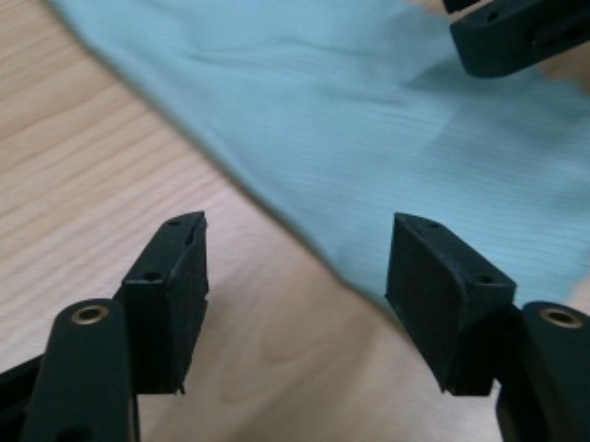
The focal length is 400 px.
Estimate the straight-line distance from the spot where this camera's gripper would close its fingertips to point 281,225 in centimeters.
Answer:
1.5

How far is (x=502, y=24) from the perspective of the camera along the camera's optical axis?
0.387ft

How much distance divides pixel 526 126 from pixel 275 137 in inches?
3.74

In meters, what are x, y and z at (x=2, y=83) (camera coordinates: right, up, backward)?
(-0.110, 0.052, -0.141)

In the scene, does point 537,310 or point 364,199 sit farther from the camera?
point 364,199

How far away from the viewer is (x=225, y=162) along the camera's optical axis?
0.443 ft

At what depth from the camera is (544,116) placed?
161mm

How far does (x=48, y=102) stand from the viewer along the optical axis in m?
0.139

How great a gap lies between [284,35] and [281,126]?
1.91 inches

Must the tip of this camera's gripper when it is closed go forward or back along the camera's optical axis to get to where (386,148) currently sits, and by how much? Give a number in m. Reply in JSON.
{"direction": "forward", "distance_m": 0.031}

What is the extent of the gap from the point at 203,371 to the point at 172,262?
0.148 feet

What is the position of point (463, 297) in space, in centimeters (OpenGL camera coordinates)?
(2.8, -1.3, -6.9)

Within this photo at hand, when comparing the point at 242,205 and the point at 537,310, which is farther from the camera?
the point at 242,205

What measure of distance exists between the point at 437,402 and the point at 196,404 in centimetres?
6.3

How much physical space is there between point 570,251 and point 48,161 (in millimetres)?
173

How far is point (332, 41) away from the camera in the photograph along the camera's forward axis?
0.168 m

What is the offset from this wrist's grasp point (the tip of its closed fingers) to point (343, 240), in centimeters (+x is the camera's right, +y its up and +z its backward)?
(1.5, 0.2, -1.3)

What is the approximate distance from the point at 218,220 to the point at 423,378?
2.91 inches

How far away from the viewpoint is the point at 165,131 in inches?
5.46

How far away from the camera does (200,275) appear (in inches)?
3.48

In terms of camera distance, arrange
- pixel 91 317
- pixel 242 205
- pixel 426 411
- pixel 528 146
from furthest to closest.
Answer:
pixel 528 146 > pixel 242 205 > pixel 426 411 > pixel 91 317

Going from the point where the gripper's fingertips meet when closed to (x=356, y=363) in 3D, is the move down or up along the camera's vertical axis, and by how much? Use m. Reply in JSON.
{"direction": "down", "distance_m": 0.031}

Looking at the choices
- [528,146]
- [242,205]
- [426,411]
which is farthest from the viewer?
[528,146]

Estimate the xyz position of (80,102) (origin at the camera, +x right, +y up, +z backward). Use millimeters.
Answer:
(-79, 44, -141)

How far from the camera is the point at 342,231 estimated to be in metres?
0.128

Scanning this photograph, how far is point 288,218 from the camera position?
12.8 cm

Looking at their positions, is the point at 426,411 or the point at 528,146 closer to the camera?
the point at 426,411
